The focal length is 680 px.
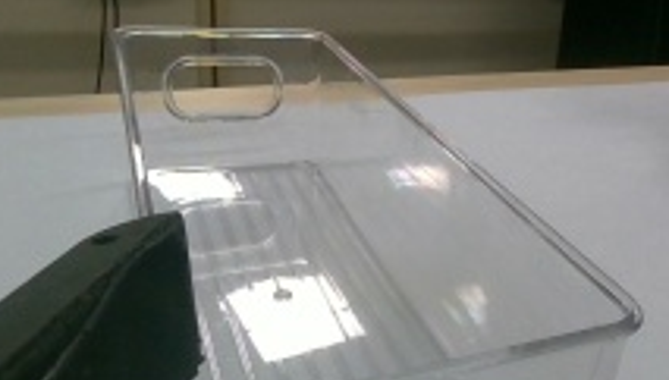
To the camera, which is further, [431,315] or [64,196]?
[64,196]

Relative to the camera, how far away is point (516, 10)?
191.5cm

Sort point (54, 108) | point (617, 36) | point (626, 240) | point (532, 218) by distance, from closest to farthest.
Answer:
point (532, 218) → point (626, 240) → point (54, 108) → point (617, 36)

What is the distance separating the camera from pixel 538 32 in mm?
1986

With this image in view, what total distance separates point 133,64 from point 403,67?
1562 millimetres

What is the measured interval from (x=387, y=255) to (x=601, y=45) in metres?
1.45

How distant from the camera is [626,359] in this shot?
242 millimetres

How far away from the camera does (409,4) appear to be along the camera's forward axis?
5.798ft

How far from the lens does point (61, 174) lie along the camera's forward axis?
0.36 meters

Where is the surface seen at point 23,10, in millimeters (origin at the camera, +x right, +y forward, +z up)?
(-577, 1396, 338)

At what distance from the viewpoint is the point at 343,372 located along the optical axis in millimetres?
239

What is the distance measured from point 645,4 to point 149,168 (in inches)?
57.83

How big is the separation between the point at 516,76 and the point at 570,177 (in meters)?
0.27

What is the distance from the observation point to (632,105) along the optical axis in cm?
51.1

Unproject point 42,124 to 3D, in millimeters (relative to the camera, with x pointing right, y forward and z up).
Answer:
(-162, 417, 37)

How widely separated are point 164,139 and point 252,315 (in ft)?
0.43

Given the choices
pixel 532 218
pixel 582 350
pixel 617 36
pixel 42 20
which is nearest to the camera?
pixel 582 350

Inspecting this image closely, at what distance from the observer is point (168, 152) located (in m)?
0.37

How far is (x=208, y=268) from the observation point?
296mm

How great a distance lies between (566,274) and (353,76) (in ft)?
0.54

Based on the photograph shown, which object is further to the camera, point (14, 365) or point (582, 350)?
point (582, 350)

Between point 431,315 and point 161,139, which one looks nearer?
point 431,315

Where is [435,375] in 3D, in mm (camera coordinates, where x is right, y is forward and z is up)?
(19, 129, -35)
